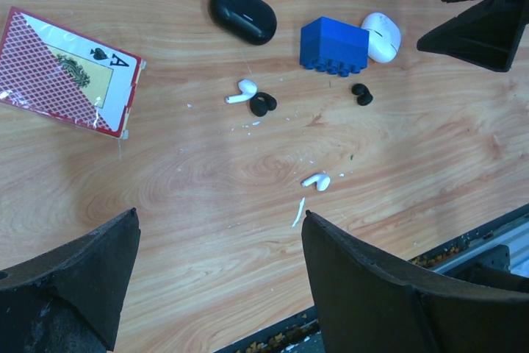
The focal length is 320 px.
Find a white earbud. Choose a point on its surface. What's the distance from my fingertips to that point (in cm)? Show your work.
Where the fingertips would meet: at (220, 216), depth ≈ 14.9 cm
White earbud: at (248, 88), depth ≈ 29.8 cm
Forward = object depth - fingertip depth = 29.8 - 14.9 = 14.9 cm
Right of the fingertips ≈ 2.5 cm
Down from the fingertips ≈ -10.2 cm
Straight-line distance = sqrt(forward^2 + right^2 + down^2) = sqrt(14.9^2 + 2.5^2 + (-10.2)^2) = 18.2 cm
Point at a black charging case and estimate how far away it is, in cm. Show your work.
Position in the image: (246, 16)
Edges: (215, 22), (276, 22)
Size in pixels = 276 - 215 = 61 px
Real size ≈ 5.7 cm
Depth = focal length * real size / size in pixels = 320 * 5.7 / 61 = 29.9 cm
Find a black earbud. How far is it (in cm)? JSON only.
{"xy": [264, 103], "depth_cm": 30.6}
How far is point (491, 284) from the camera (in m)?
0.441
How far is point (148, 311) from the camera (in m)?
0.281
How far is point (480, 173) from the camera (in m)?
0.481
